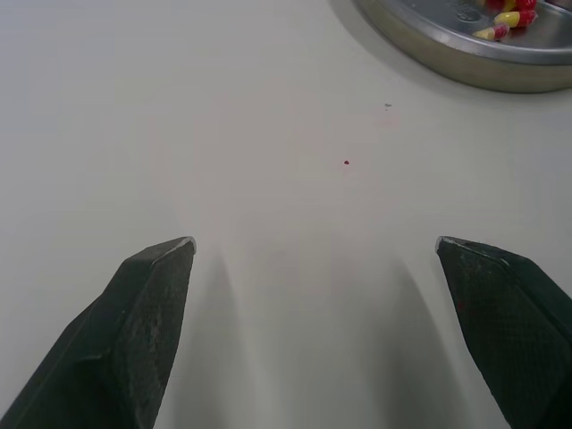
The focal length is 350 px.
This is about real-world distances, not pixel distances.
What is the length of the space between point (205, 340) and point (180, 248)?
0.03 metres

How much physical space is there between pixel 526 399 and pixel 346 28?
177mm

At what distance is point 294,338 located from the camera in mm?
104

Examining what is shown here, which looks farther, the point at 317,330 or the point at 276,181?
the point at 276,181

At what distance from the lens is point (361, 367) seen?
9.9cm

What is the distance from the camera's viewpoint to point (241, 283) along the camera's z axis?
0.11 metres

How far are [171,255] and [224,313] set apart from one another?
1.30 inches

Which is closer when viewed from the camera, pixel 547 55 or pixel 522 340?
pixel 522 340

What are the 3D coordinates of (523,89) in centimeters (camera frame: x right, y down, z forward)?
(10.6, -5.6, 15.9)

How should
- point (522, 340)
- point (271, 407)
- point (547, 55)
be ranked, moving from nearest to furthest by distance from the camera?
1. point (522, 340)
2. point (271, 407)
3. point (547, 55)

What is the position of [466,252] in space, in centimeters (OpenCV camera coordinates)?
(4.4, 1.0, 8.8)

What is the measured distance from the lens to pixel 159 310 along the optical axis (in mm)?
74

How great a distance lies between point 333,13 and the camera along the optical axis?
0.19 meters

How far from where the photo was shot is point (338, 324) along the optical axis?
0.10 metres

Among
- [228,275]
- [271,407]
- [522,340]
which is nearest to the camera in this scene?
[522,340]

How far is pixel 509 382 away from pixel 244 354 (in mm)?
66

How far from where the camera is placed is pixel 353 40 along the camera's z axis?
178 millimetres

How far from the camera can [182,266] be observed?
95mm

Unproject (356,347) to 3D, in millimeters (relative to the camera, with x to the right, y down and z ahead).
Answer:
(19, 39, 102)

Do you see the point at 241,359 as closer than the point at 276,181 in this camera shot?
Yes

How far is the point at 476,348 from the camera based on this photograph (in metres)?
0.08

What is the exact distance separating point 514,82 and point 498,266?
0.397 ft

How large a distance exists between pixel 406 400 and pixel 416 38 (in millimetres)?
152
